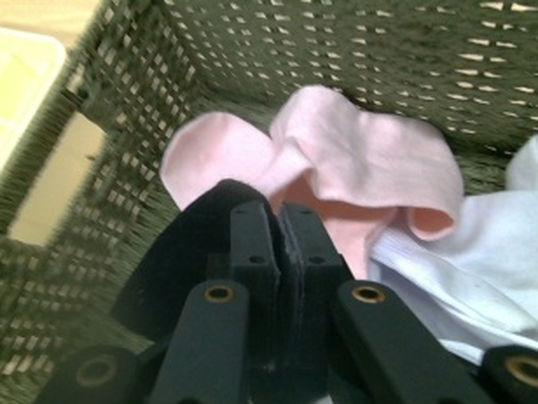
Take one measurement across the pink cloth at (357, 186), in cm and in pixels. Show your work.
Real size ≈ 16.9 cm
Opposite edges: (193, 121), (453, 224)
Size in pixels = √((453 − 193)² + (224 − 121)²) = 280 px
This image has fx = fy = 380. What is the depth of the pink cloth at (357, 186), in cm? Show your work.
Depth = focal length × real size / size in pixels = 380 × 16.9 / 280 = 22.9 cm
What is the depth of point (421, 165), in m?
0.204
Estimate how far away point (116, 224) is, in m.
0.272
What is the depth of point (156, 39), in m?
0.244
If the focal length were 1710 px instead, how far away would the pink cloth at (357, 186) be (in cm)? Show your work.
Depth = focal length × real size / size in pixels = 1710 × 16.9 / 280 = 103.2 cm
